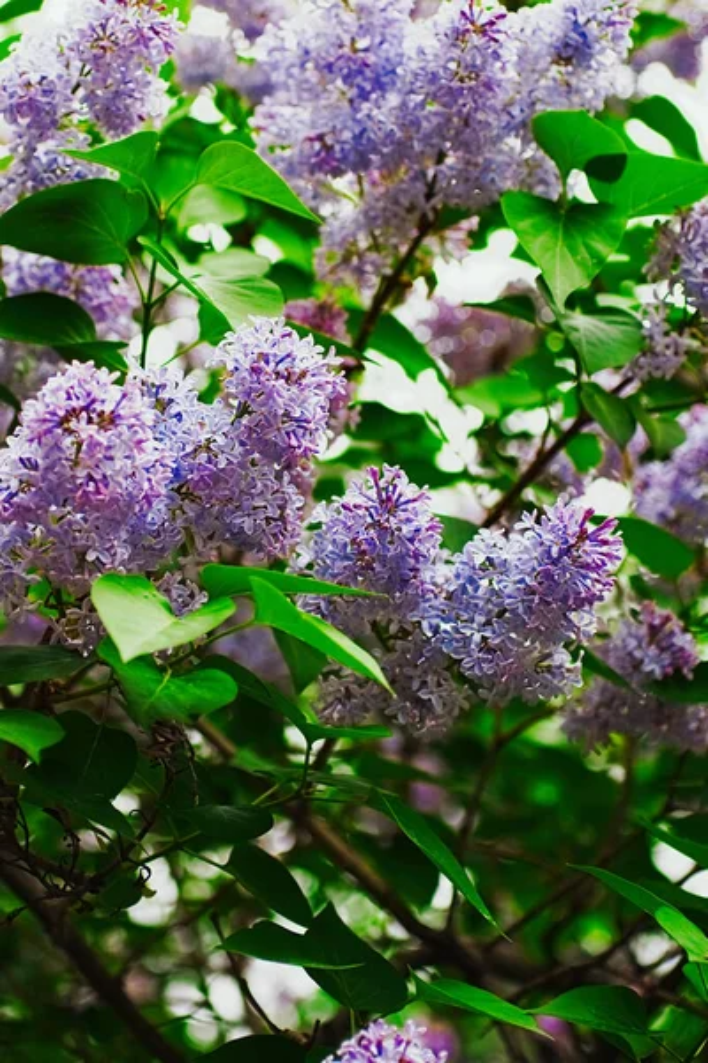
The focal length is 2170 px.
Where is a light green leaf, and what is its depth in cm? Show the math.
Pixel: (149, 617)
Edges: (94, 605), (218, 626)
Apparent size = √((218 − 94)² + (626 − 605)²) = 126 px
True size ≈ 5.5 cm
Distance = focal length × true size / apparent size = 2170 × 5.5 / 126 = 94.7 cm
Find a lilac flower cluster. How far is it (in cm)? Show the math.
Pixel: (455, 603)
Edges: (310, 606), (597, 603)
Apparent size = √((597 − 310)² + (606 − 603)²) = 287 px
True size ≈ 15.0 cm
Distance = focal length × true size / apparent size = 2170 × 15.0 / 287 = 113.4 cm
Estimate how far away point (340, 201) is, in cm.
147.3
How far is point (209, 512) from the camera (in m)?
1.090
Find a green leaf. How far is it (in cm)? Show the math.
Pixel: (277, 580)
Edges: (202, 576), (376, 596)
Apparent size = √((376 − 202)² + (596 − 576)²) = 175 px
True size ≈ 8.2 cm
Distance = focal length × true size / apparent size = 2170 × 8.2 / 175 = 101.7 cm
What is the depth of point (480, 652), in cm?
113.5
